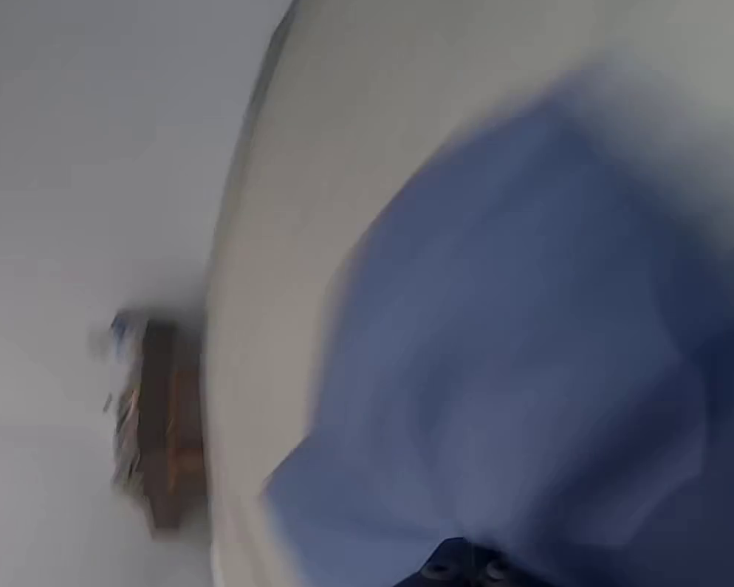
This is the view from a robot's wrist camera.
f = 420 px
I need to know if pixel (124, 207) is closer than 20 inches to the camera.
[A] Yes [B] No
B
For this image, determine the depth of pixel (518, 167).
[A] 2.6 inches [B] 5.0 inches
B
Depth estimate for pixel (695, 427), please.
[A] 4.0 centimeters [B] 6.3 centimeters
B
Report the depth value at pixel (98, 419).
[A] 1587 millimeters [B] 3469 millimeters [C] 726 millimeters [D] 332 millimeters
A
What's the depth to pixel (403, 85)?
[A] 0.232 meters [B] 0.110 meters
A
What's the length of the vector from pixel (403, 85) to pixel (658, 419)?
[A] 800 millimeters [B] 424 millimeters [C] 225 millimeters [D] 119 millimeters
C
